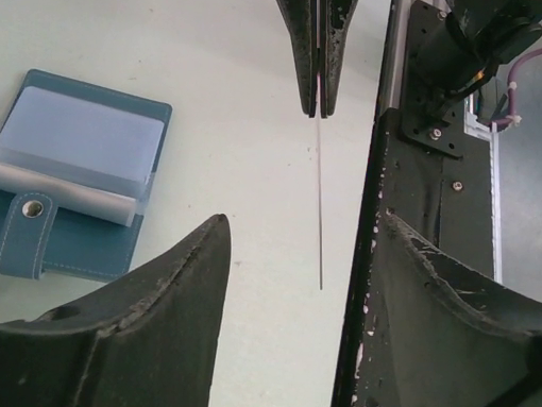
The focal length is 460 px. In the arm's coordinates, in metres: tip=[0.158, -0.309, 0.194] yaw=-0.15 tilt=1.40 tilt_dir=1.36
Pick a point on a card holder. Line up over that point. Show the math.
Card holder: at (47, 179)
Going straight down, the gripper lands at: (209, 323)
Offset right in the picture: about -0.108 m
Offset up in the picture: about 0.065 m
Picture right, in the arm's axes = (cos(yaw), sin(yaw)) = (cos(-0.15), sin(-0.15)) = (0.989, -0.149)
Picture up, in the arm's axes = (-sin(yaw), cos(yaw)) = (0.149, 0.989)
Move = offset right * picture right + offset up * picture up = -0.108 * (0.989, -0.149) + 0.065 * (0.149, 0.989) = (-0.097, 0.080) m
Goal = tip + move = (0.158, -0.309) + (-0.097, 0.080) = (0.061, -0.229) m
Distance to move = sqrt((-0.097)^2 + 0.080^2) = 0.126 m
Lined up already (within 0.02 m)? 0.126 >= 0.02, so no
